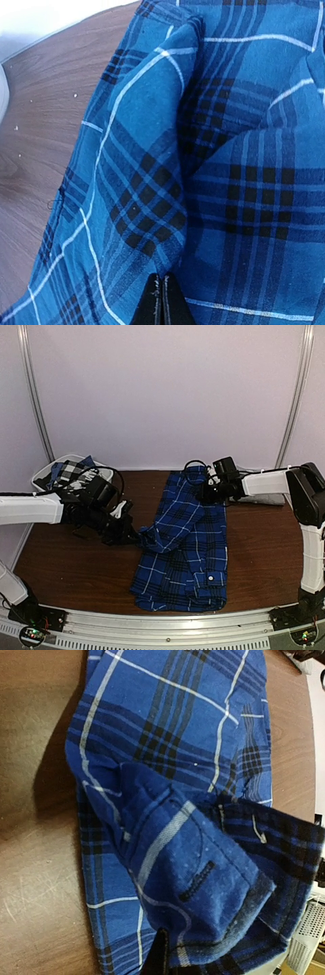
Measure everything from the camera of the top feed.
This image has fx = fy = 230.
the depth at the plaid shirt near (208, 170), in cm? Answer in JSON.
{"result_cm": 12.3}

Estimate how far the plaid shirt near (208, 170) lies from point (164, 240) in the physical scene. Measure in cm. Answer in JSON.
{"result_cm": 4.5}

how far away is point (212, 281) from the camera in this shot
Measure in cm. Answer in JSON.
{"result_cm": 11.5}

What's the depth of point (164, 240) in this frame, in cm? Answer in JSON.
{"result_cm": 11.9}

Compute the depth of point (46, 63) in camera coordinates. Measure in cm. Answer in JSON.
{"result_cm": 30.3}

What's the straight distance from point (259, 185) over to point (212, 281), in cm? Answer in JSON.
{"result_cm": 5.9}

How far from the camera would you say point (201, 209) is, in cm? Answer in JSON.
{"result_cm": 12.4}

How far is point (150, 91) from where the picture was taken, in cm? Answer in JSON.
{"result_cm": 13.6}

